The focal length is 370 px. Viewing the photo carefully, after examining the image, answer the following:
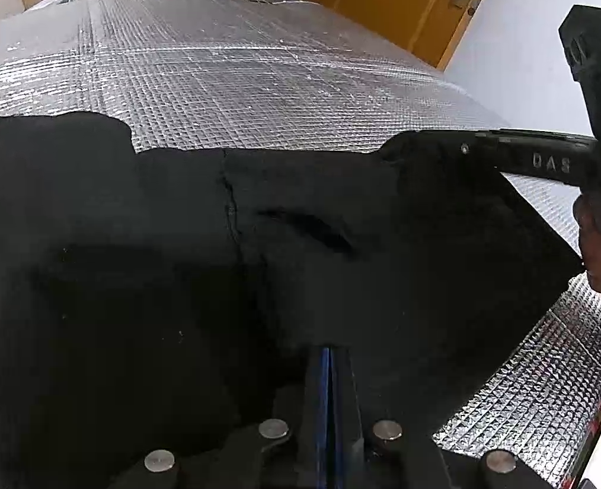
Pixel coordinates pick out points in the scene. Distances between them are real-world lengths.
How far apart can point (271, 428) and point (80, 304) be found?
0.071 metres

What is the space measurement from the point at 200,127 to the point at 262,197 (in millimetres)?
84

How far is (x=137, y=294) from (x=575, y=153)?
7.68 inches

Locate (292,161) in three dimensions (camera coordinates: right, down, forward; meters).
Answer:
(-0.005, -0.044, 0.190)

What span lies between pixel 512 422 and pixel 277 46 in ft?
1.314

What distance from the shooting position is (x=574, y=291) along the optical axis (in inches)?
8.23

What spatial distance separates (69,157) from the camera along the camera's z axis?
0.128 metres

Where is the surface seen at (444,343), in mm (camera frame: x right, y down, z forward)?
(64, 44, 149)

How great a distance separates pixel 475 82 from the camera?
35.98 inches

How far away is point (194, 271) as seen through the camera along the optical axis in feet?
0.414

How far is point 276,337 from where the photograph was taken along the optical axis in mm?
122

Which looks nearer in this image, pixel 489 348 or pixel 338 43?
pixel 489 348

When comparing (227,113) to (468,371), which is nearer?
(468,371)

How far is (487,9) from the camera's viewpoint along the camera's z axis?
0.792 metres

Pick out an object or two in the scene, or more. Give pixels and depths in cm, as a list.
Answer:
- silver foil-covered table [245, 81]: 27.6 cm
- black garment [95, 260]: 10.9 cm

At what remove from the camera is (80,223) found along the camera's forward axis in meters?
0.114

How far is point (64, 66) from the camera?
0.235m

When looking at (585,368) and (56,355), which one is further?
(585,368)
